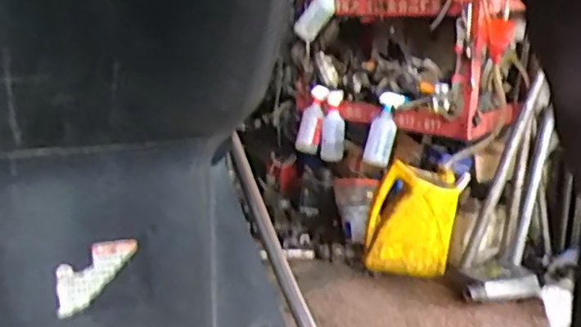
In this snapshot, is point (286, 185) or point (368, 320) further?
point (286, 185)

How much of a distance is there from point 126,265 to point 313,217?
1629 mm

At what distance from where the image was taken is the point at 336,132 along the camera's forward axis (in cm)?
208.5

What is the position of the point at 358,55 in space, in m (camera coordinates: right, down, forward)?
(0.285, -0.457, 2.524)

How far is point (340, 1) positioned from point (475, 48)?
0.590m

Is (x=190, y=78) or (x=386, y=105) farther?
(x=386, y=105)

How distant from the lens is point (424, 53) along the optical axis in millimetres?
2239

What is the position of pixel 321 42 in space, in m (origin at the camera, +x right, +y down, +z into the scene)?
(0.124, -0.489, 2.412)

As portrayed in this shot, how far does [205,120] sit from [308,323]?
0.281m

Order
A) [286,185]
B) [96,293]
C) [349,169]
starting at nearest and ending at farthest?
1. [96,293]
2. [349,169]
3. [286,185]

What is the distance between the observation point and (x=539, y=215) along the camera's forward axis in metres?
1.801

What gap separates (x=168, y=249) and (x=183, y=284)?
1.40 inches

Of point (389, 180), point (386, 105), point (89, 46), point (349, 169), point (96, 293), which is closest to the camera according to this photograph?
point (89, 46)

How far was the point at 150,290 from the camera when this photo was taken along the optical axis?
46.4 cm

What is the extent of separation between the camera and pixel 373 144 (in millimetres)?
1891

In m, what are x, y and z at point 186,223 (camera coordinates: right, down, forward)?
(-0.090, 0.052, 0.518)

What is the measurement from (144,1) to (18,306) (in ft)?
0.791

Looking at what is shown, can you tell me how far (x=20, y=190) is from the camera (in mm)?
442

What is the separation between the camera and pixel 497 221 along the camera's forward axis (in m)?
1.745

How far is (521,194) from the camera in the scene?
1.776m

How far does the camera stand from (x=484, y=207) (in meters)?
1.731

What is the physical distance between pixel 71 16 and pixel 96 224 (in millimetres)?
169

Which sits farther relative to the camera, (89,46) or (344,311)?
(344,311)
